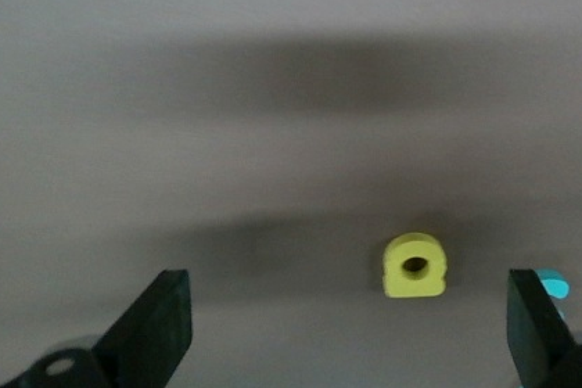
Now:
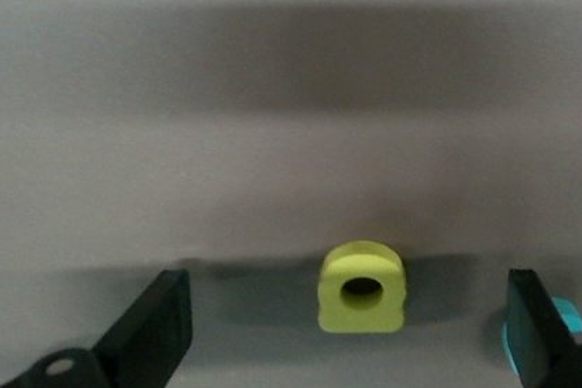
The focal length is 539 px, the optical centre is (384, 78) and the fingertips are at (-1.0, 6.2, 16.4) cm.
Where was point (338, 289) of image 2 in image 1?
[398, 267]
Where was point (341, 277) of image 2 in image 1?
[400, 259]
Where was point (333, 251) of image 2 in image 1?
[392, 241]
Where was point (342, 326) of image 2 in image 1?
[403, 292]
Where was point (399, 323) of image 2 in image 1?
[442, 288]
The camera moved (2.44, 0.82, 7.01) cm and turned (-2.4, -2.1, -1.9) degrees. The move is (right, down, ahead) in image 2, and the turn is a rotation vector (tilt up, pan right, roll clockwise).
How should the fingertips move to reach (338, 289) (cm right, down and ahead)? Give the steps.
Match in image 1: (398, 267)
Lens distortion: small
Without the rotation = (398, 267) rotated by (2.4, 2.1, 1.9) degrees = (412, 243)
Shift in x = 412 - 338 = 74 px
Pixels from centre = 412 - 384 = 28 px
Depth = (focal length * move right - pixels from centre * move ahead) / shift = (539 * 2.44 - 28 * 7.01) / 74 = (1315.16 - 196.28) / 74 = 1118.88 / 74 = 15.1 cm
Right of the camera = (x - centre x) * depth / focal length = (338 - 384) * 15.1 / 539 = -1.3 cm
Down from the camera = (y - centre y) * depth / focal length = (289 - 78) * 15.1 / 539 = 5.9 cm
Offset = (right, down, depth) - fingertips = (-1.3, 5.9, 15.1) - (-1.0, 6.2, 16.4) = (-0.3, -0.3, -1.3) cm
Would closing now pinch that exact spot? yes
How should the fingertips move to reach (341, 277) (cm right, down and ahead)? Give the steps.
Match in image 1: (400, 259)
Lens distortion: small
Without the rotation = (400, 259) rotated by (2.4, 2.1, 1.9) degrees = (414, 235)
Shift in x = 414 - 341 = 73 px
Pixels from centre = 414 - 384 = 30 px
Depth = (focal length * move right - pixels from centre * move ahead) / shift = (539 * 2.44 - 30 * 7.01) / 73 = (1315.16 - 210.3) / 73 = 1104.86 / 73 = 15.1 cm
Right of the camera = (x - centre x) * depth / focal length = (341 - 384) * 15.1 / 539 = -1.2 cm
Down from the camera = (y - centre y) * depth / focal length = (277 - 78) * 15.1 / 539 = 5.6 cm
Offset = (right, down, depth) - fingertips = (-1.2, 5.6, 15.1) - (-1.0, 6.2, 16.4) = (-0.2, -0.6, -1.3) cm
Would closing now pinch that exact spot? yes
